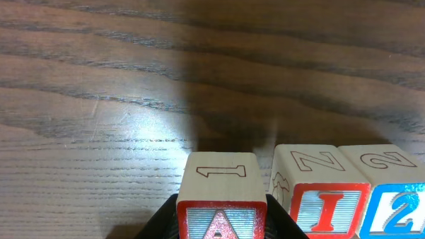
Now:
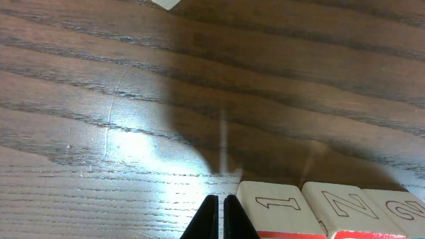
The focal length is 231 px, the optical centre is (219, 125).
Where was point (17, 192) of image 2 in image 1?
[12, 166]
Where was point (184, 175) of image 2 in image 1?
[160, 140]
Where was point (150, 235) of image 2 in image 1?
[138, 204]
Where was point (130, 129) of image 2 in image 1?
[103, 98]
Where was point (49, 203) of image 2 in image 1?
[42, 176]
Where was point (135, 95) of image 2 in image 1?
[102, 63]
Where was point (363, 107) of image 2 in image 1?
[331, 57]
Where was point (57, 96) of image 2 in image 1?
[32, 70]
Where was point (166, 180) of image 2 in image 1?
[144, 147]
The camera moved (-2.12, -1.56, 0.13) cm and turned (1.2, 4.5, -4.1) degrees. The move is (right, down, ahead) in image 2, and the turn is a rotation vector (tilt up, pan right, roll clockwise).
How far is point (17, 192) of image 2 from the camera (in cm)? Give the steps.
In image 1: (12, 166)
Lens distortion: small
With the camera's turn undone = (12, 166) rotated by (-1.2, -4.5, 4.1) degrees = (-27, 158)
Shift in x = -27 - 17 = -44 px
Pixels from centre = -27 - 219 = -246 px
Depth = (focal length · move right - pixels from centre · move ahead) / shift = (231 · (-2.12) - (-246) · 0.13) / (-44) = (-489.72 - (-31.98)) / (-44) = -457.74 / (-44) = 10.4 cm
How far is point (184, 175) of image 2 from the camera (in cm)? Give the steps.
In image 1: (160, 140)
Lens distortion: small
With the camera's turn undone = (160, 140) rotated by (-1.2, -4.5, 4.1) degrees = (139, 140)
Shift in x = 139 - 184 = -45 px
Pixels from centre = 139 - 219 = -80 px
Depth = (focal length · move right - pixels from centre · move ahead) / shift = (231 · (-2.12) - (-80) · 0.13) / (-45) = (-489.72 - (-10.4)) / (-45) = -479.32 / (-45) = 10.7 cm
